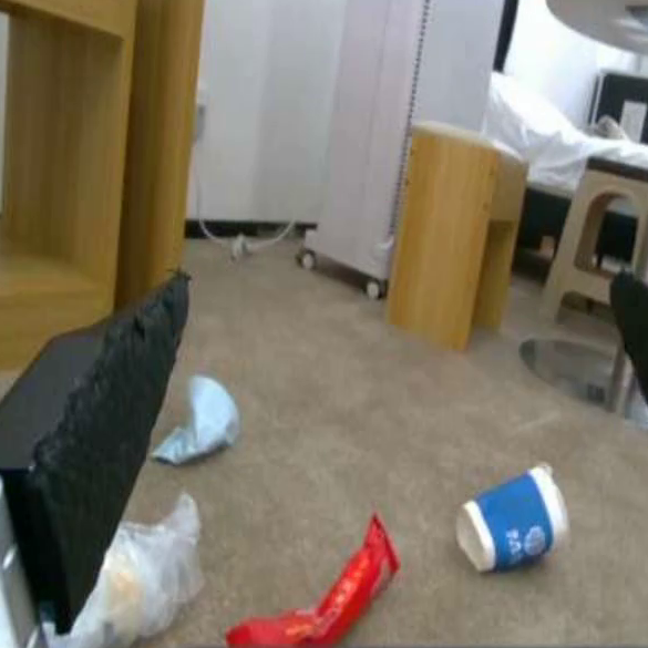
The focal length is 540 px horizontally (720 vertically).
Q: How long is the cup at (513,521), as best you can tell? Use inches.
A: 5.3in or so.
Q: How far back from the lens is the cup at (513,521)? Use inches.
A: 25.4in, roughly.
